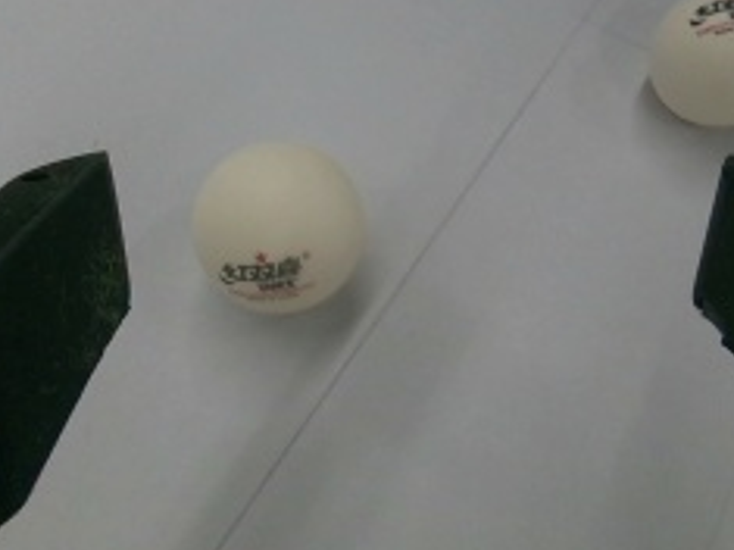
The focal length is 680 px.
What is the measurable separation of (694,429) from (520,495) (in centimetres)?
4.7

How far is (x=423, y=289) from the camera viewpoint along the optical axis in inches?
6.88

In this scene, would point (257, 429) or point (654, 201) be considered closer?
point (257, 429)

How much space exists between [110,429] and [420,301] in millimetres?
79

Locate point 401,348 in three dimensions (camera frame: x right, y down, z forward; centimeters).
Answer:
(0.8, 1.8, 16.8)

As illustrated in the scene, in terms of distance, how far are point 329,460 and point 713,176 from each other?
0.454 feet

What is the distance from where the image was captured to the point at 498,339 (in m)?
0.170

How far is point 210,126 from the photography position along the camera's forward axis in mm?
192

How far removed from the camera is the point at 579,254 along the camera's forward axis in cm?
18.3

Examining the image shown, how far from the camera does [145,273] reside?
17.1 centimetres

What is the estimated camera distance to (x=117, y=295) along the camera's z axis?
0.318ft

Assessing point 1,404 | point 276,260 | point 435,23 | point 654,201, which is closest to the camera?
point 1,404

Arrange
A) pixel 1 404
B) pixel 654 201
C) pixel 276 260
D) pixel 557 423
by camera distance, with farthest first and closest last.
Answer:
1. pixel 654 201
2. pixel 557 423
3. pixel 276 260
4. pixel 1 404

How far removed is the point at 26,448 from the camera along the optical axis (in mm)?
74

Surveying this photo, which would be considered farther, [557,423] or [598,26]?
[598,26]

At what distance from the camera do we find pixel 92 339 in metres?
0.089

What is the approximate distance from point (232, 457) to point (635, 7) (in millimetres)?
195

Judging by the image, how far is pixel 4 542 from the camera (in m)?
0.142

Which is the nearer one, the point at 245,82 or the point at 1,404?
the point at 1,404

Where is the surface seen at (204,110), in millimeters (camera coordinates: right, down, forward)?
(-47, -48, 194)

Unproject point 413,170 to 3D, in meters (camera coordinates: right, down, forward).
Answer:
(0.013, -0.030, 0.191)

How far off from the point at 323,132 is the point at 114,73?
65mm

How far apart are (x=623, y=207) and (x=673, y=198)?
0.016 metres
